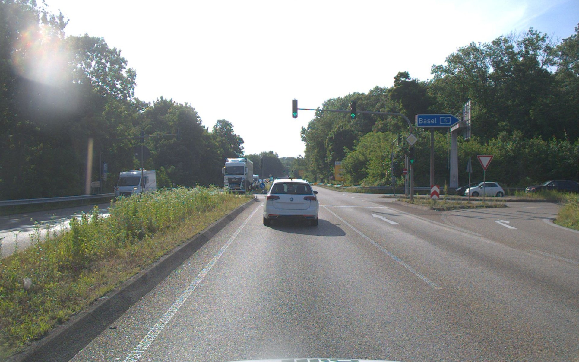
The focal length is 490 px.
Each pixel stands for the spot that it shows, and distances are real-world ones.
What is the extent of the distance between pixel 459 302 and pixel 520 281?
210cm

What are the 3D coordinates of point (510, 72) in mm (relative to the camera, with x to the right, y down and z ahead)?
(33087, -15396, 74386)

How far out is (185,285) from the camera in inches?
274

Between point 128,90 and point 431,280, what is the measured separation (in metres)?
48.9

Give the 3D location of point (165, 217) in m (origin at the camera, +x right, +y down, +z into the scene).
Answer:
(-3.62, 1.07, 13.67)

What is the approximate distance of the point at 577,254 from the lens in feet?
35.1

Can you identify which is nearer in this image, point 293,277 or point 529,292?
point 529,292

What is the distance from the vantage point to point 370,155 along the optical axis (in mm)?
75262

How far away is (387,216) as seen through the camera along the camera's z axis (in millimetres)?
20591

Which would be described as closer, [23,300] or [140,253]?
[23,300]

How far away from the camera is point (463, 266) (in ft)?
29.1

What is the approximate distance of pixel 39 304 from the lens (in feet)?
16.8

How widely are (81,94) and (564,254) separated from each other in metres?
35.9

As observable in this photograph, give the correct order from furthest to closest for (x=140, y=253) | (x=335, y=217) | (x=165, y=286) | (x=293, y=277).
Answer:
(x=335, y=217)
(x=140, y=253)
(x=293, y=277)
(x=165, y=286)

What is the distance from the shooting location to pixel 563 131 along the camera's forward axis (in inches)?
2724

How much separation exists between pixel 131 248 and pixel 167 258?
63cm

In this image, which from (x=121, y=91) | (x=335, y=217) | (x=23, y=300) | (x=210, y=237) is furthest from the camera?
(x=121, y=91)

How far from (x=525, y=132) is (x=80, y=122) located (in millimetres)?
60442

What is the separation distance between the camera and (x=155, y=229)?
1169cm

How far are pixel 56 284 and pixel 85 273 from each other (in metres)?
0.78

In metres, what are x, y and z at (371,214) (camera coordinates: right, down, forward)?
(3.36, 1.52, 21.34)

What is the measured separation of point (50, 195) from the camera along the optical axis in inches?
1548

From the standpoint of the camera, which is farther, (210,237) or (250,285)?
(210,237)
